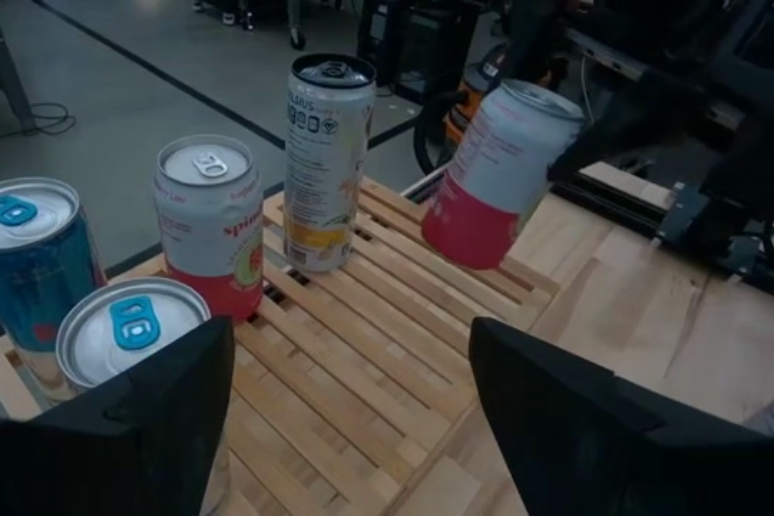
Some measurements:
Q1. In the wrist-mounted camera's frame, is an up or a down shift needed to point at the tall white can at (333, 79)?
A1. up

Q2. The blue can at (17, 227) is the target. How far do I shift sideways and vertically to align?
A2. left by 14.0 cm, then up by 0.3 cm

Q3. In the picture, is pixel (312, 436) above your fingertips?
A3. no

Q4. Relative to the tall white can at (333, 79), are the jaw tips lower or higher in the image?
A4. lower

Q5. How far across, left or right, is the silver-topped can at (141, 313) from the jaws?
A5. left by 7.5 cm

